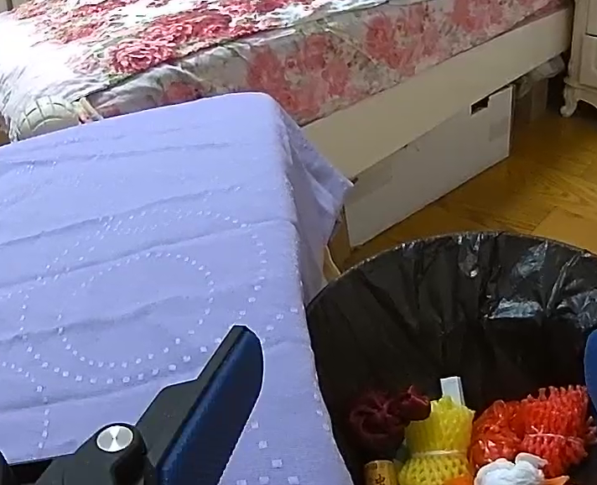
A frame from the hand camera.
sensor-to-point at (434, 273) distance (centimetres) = 39.7
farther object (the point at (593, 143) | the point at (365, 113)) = point at (593, 143)
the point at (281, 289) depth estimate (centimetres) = 27.5
